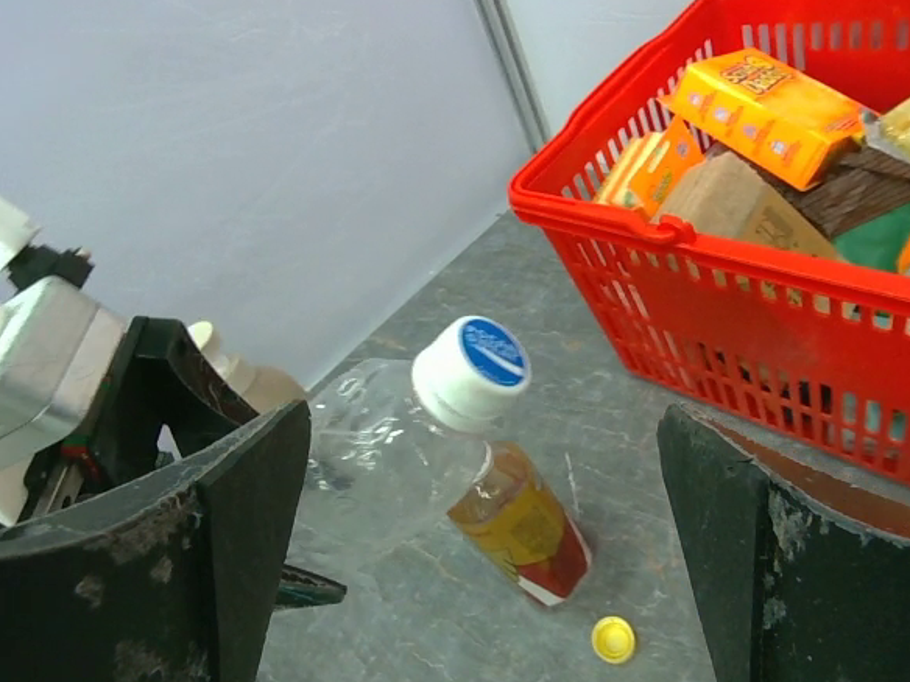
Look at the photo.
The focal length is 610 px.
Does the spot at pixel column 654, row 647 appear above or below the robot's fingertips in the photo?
Below
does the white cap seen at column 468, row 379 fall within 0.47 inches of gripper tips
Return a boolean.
False
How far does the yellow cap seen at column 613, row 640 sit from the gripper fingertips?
14.5 inches
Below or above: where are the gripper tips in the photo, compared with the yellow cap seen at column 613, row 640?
Above
